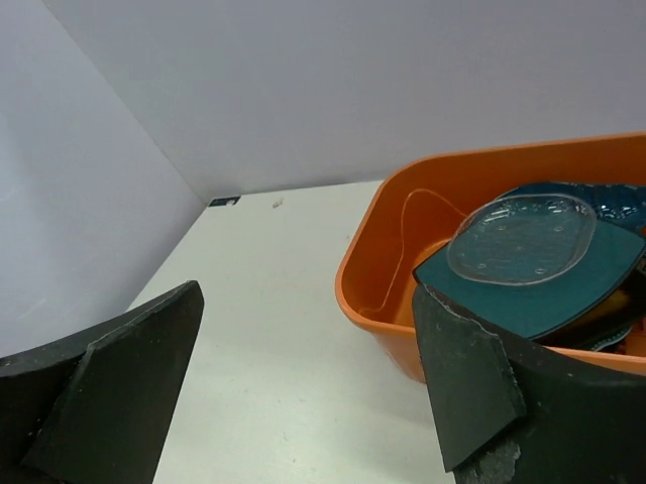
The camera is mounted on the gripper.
Depth reading at the point at 626,221 (meters)?
=> 0.397
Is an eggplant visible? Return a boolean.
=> false
How do the point at 195,244 and the point at 497,338 compare, which is closer to the camera?
=> point at 497,338
How far is the bin at 384,292 from where the picture was taken (meters)? Don't guess: give "N/A" if it isn't shown.
=> 0.530
